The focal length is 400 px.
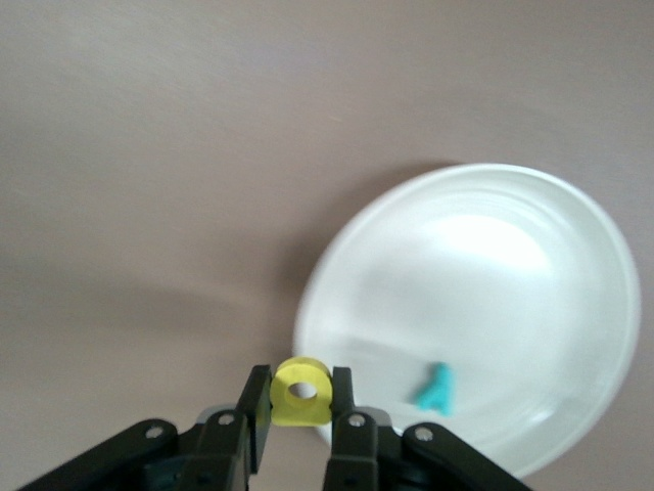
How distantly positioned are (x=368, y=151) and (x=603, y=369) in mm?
194

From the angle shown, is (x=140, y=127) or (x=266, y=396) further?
(x=140, y=127)

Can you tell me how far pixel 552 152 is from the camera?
230mm

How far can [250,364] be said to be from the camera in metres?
0.236

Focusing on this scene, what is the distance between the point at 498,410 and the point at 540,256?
0.104 meters

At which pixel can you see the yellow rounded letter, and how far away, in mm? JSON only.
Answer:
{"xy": [304, 391], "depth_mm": 157}

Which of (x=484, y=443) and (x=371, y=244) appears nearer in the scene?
(x=371, y=244)

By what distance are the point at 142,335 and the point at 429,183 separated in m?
0.180

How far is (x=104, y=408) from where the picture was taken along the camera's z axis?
0.232 m

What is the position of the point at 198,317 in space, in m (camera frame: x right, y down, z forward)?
(-0.075, 0.040, 0.226)

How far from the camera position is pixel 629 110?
22.9cm

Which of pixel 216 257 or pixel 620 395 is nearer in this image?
pixel 216 257

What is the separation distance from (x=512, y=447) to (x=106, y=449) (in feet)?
0.789

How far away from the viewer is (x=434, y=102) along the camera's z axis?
0.216 metres

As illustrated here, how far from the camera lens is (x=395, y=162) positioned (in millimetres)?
220

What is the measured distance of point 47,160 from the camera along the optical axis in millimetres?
200

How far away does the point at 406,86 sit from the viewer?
0.212 metres

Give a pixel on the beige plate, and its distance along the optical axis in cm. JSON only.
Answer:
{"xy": [531, 204], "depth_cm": 21.9}

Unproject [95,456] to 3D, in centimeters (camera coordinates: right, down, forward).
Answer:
(-6.0, 5.4, 10.0)
